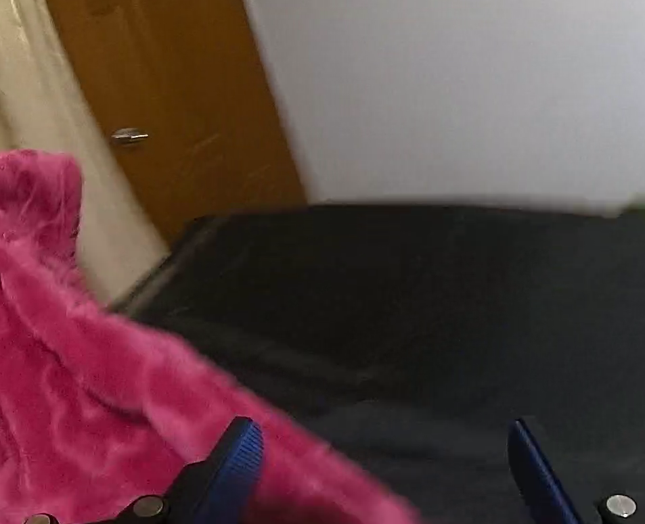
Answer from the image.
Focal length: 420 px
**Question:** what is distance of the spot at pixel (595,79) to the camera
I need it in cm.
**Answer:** 114.0cm

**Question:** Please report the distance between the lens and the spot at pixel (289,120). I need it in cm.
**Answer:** 199.3cm

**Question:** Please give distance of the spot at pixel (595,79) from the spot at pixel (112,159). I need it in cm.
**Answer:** 167.4cm

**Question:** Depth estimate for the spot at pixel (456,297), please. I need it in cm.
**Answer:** 47.2cm

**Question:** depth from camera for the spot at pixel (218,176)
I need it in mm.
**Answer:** 1718mm

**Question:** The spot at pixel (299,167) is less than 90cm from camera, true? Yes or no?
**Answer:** No

